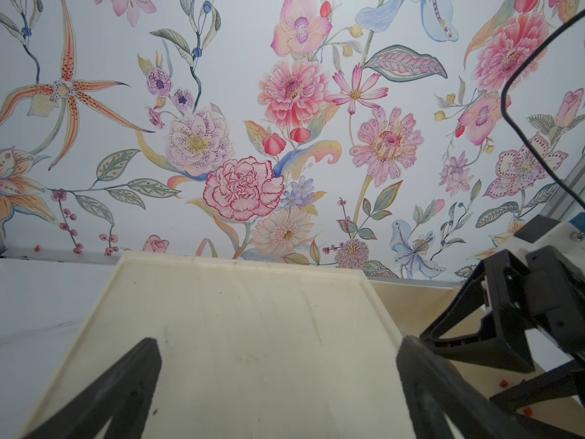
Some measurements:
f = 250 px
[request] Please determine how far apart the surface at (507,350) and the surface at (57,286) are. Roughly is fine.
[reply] 55 centimeters.
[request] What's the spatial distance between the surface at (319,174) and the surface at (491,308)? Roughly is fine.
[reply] 39 centimeters.
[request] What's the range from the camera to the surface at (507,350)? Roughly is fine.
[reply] 13 centimeters.
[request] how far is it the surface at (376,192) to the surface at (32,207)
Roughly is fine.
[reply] 67 centimeters.
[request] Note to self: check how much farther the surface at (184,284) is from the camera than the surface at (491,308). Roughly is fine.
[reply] 4 centimeters.
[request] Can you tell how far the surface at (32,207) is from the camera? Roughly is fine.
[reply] 42 centimeters.
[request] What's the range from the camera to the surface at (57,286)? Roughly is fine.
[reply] 38 centimeters.
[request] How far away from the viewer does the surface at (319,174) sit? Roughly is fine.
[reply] 51 centimeters.
